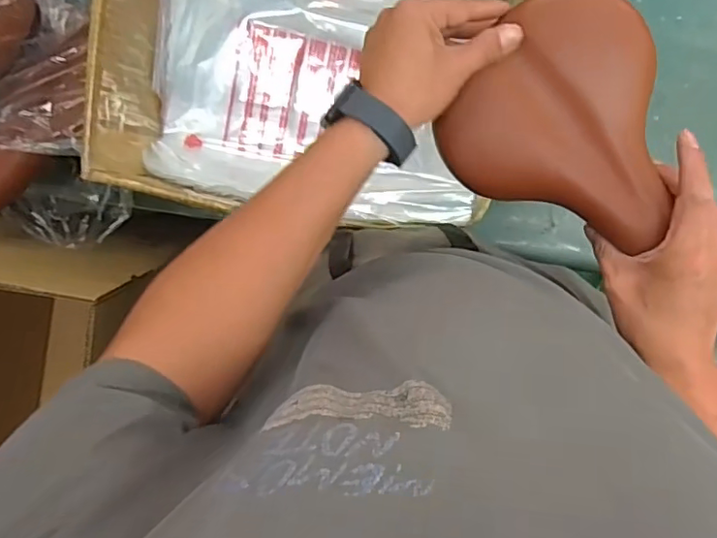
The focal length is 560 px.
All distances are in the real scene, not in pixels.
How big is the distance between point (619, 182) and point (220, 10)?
49.9 cm

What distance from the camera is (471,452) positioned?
23.4cm

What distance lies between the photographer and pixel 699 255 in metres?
0.369

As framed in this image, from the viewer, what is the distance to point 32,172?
704 millimetres

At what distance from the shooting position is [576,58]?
0.412 metres

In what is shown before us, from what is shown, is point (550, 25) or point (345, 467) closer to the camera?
point (345, 467)

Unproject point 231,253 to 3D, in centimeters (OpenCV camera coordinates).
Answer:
(-8.0, -1.1, 37.5)

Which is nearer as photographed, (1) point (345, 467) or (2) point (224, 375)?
(1) point (345, 467)

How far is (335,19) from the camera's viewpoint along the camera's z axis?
2.265 ft

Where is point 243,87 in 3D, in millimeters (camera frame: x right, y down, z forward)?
(-141, -229, 707)

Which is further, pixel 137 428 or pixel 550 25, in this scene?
pixel 550 25

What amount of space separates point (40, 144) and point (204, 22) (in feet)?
0.729

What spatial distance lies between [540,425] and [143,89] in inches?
22.75

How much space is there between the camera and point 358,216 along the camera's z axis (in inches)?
26.68

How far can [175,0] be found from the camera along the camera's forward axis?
0.638 meters

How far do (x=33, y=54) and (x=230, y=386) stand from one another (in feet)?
1.521

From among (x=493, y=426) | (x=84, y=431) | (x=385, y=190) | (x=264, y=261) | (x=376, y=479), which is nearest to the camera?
(x=376, y=479)

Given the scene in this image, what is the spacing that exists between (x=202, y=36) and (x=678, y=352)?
601 millimetres

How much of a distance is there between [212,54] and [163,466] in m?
0.527

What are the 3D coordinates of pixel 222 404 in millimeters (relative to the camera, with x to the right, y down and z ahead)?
(-86, 87, 387)

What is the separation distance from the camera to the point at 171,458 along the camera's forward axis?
12.33 inches

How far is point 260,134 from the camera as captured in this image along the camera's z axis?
2.366ft

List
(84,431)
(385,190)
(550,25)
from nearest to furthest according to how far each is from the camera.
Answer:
(84,431), (550,25), (385,190)
